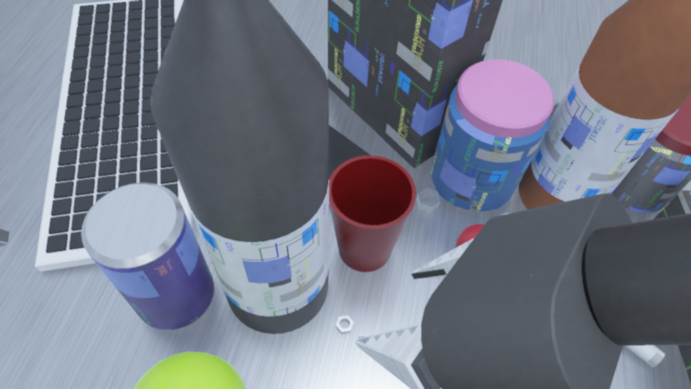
Checking the jar @ column 490, row 133 against the keyboard @ column 106, row 120, the one with less depth is the jar.
Out of the spot at pixel column 324, row 11 and the nut @ column 342, row 319, closest to the camera is the nut @ column 342, row 319.
The distance from the cup @ column 369, row 203 to the spot at pixel column 443, row 319 is 23.5 centimeters.
Comparing the spot at pixel column 443, row 319 with the spot at pixel column 561, row 123, the nearer to the camera is the spot at pixel column 443, row 319.
As the crow flies, the keyboard @ column 106, row 120 to the jar @ column 490, row 133 is 37.8 centimeters.
When the cup @ column 369, row 203 and the spot at pixel column 672, row 286 are compared by distance to the camera, the closer is the spot at pixel column 672, row 286.
The z-distance from the camera to the spot at pixel column 628, row 374 is 41.9 centimeters.
